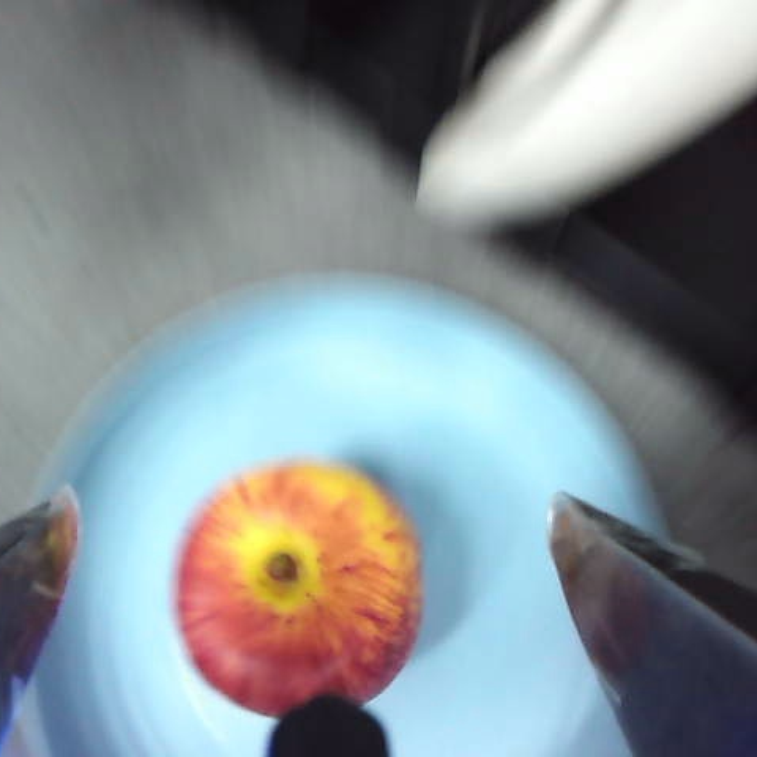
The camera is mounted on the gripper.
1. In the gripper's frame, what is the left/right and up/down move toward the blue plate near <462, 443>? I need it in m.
0.052 meters right, 0.040 meters down
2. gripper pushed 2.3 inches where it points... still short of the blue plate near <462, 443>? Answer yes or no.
Yes
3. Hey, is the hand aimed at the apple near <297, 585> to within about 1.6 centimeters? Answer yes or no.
No
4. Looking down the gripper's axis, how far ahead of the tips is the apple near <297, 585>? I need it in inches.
1.1 inches
